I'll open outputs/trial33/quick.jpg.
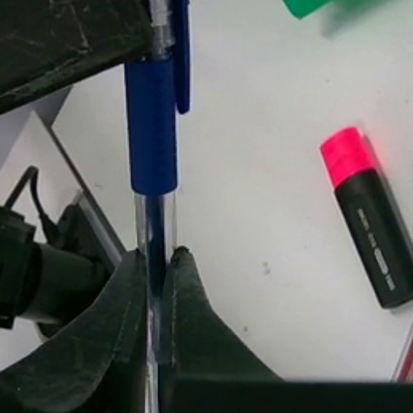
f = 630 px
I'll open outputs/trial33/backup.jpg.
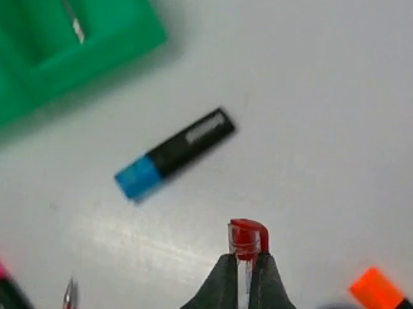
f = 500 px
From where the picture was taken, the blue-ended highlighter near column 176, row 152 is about 15.6 inches away.
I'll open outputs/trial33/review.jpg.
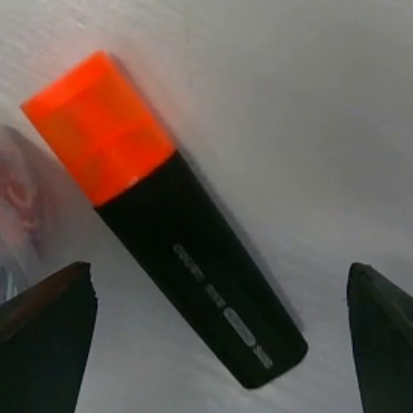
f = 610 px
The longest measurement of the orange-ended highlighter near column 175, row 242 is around 4.1 inches.
